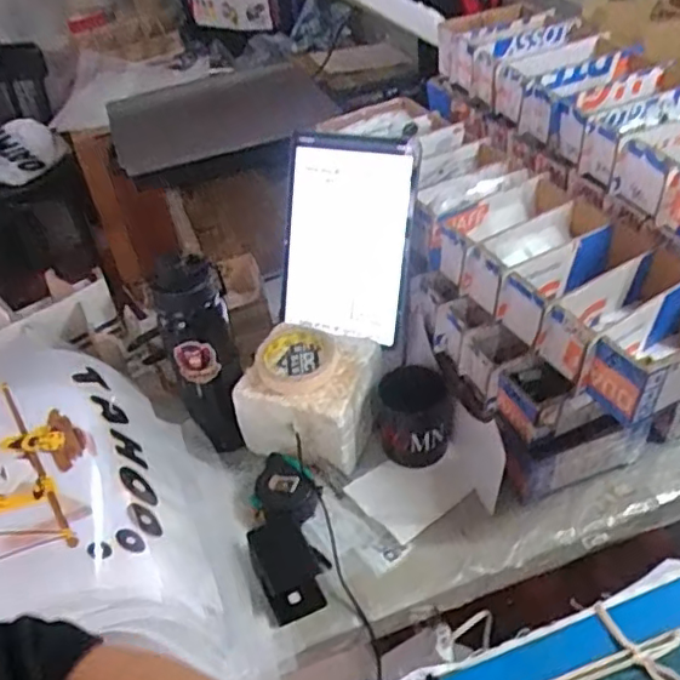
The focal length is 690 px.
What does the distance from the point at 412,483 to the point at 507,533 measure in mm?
138

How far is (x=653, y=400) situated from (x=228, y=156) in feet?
3.51

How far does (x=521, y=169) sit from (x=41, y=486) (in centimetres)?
63.6

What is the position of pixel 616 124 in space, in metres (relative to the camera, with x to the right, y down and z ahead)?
(0.322, -0.252, 0.806)

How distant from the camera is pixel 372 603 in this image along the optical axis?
70.5 cm

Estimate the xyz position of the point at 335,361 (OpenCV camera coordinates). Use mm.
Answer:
(-6, 25, 804)

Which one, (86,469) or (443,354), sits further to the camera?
(443,354)

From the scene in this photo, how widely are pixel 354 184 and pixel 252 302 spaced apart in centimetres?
28.3

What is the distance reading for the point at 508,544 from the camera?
0.74 m

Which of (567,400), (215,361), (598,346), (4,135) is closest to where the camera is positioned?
(598,346)

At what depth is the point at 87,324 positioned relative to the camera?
101.5cm

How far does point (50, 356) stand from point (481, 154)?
61.1 centimetres

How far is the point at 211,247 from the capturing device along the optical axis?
138.0 centimetres

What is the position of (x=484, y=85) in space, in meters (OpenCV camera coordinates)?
(0.211, -0.373, 1.010)

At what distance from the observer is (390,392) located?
85.4cm

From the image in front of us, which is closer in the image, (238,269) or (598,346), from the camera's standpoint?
(598,346)

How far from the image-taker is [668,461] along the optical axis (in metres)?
0.80

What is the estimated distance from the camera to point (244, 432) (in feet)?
2.77

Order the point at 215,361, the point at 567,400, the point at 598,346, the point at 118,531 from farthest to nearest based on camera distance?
the point at 215,361 > the point at 567,400 > the point at 598,346 > the point at 118,531

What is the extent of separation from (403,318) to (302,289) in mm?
249

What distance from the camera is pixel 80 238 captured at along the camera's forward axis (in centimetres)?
257.0

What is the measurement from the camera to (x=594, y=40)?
3.190 ft
